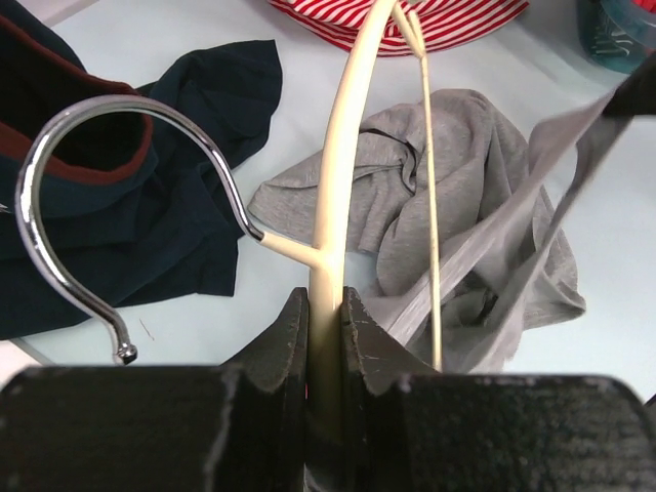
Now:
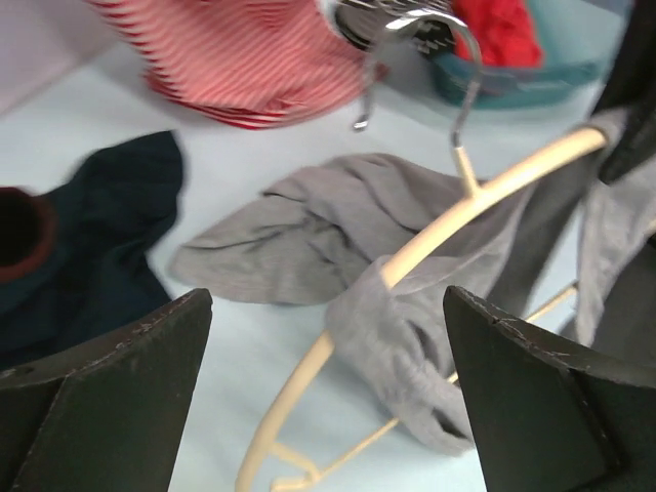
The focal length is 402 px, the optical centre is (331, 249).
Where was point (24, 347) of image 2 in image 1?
[105, 246]
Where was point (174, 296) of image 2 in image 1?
[250, 222]
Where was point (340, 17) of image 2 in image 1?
out of view
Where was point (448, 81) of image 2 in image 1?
[602, 30]
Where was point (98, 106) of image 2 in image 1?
[198, 2]
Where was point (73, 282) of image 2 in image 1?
[156, 190]
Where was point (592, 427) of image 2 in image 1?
on the gripper
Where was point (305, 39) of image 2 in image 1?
out of view
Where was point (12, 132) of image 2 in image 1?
[111, 19]
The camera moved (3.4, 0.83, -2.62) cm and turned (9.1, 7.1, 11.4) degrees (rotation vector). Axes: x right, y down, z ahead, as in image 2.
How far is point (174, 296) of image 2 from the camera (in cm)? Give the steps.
In image 1: (250, 222)
Lens distortion: small
With the camera's turn undone = (250, 222) rotated by (-9.1, -7.1, -11.4) degrees = (199, 308)
Shift in x = 199 - 174 = 25 px
Pixels from centre = 199 - 331 = -132 px
Depth = (focal length × move right - pixels from centre × move ahead) / shift = (402 × 3.4 - (-132) × (-2.62)) / 25 = (1366.8 - 345.84) / 25 = 1020.96 / 25 = 40.8 cm
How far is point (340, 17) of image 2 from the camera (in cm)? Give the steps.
In image 1: out of view, so can't triangulate
Depth ≈ 46.8 cm
